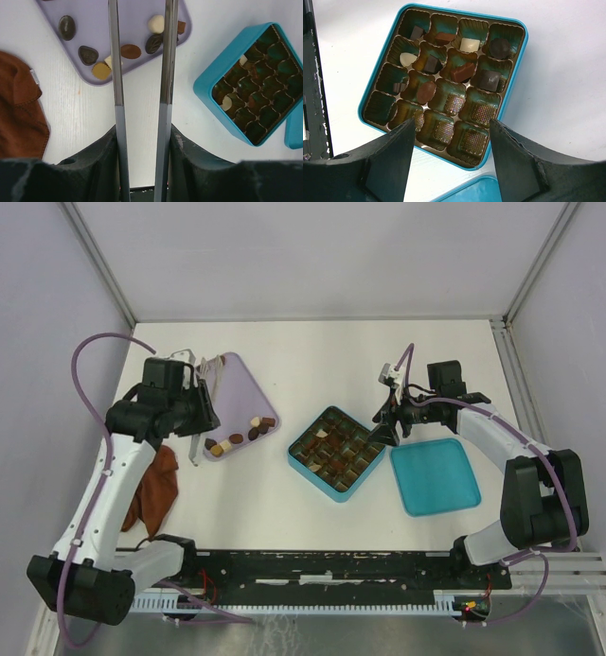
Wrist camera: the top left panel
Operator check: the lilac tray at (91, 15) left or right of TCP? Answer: left
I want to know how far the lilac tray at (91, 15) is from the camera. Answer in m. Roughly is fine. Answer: ~0.30 m
